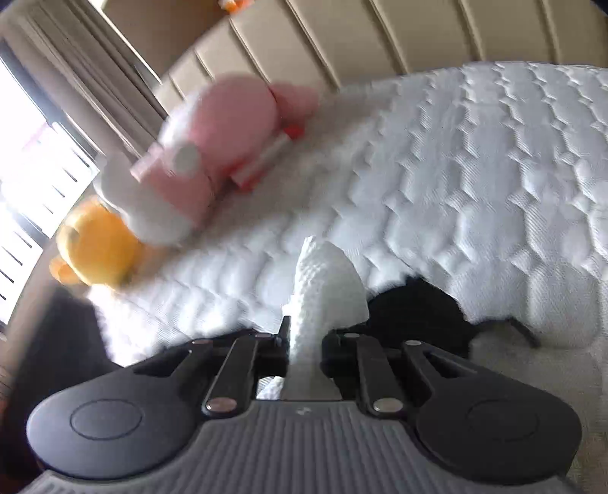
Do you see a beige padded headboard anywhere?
yes
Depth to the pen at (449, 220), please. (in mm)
I can't spot any pen.
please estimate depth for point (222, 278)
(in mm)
389 millimeters
